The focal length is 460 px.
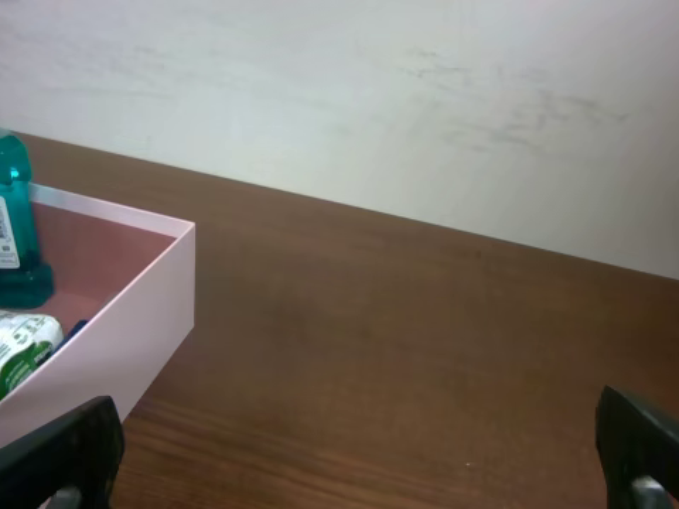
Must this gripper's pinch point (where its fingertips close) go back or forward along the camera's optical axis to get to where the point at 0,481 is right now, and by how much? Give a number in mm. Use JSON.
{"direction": "back", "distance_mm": 31}

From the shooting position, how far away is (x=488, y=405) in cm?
34.5

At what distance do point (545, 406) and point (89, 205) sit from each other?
0.372 m

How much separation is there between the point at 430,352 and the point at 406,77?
13.03 inches

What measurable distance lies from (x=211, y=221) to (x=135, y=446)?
0.295 m

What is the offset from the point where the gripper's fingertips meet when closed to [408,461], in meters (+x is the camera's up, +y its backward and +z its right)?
(-0.097, -0.196, 0.043)

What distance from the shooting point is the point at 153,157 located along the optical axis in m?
0.639

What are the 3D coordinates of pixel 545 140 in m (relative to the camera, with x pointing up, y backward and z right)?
(0.137, -0.549, 0.248)

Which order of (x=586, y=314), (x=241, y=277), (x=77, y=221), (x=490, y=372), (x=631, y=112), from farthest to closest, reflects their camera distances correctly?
(x=631, y=112)
(x=586, y=314)
(x=241, y=277)
(x=490, y=372)
(x=77, y=221)

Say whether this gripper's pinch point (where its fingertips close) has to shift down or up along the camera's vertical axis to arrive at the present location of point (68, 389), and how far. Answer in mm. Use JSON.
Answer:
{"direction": "down", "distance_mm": 28}

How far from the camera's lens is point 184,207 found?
0.536 meters

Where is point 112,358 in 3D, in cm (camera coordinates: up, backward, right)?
(-5.6, -24.7, -12.3)

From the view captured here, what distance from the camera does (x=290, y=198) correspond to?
61.0 cm

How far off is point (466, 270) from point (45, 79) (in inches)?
23.64

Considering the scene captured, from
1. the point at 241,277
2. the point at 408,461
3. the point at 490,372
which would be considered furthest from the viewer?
the point at 241,277

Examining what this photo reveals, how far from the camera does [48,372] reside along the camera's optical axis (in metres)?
0.195

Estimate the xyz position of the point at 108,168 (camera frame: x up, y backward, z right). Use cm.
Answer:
(11.1, -59.4, -30.1)

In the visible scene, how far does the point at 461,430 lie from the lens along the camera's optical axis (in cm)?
32.0

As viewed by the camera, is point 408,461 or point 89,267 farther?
point 89,267

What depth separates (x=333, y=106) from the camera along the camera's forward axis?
0.570 meters

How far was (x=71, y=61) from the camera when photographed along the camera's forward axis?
59.3cm

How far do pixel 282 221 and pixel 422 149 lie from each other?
198 millimetres

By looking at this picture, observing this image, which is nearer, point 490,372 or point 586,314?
point 490,372

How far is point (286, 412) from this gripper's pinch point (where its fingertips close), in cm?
22.6

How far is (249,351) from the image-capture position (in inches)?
13.85

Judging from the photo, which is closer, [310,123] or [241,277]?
[241,277]

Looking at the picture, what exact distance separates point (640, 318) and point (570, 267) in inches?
4.03
